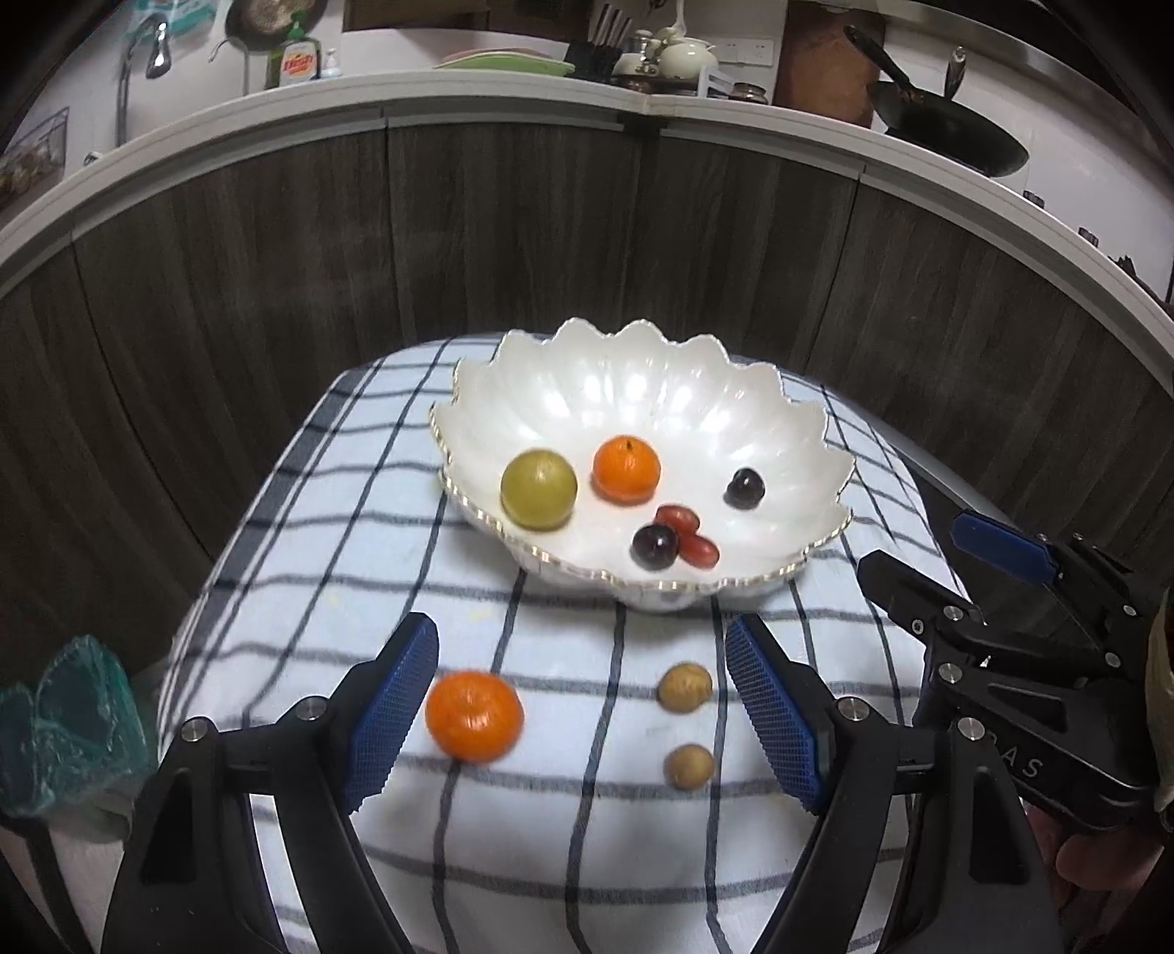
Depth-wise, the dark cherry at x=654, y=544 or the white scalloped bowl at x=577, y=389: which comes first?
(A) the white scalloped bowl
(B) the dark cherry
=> B
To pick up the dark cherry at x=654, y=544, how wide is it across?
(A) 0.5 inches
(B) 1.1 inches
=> B
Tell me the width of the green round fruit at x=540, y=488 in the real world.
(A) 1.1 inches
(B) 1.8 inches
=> B
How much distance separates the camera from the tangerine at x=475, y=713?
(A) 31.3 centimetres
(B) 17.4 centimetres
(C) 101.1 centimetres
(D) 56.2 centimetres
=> B
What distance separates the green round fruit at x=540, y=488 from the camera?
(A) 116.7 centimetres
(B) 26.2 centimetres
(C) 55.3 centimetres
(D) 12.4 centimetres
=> B
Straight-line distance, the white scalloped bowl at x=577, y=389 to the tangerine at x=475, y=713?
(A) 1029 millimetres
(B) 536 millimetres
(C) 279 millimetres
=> C
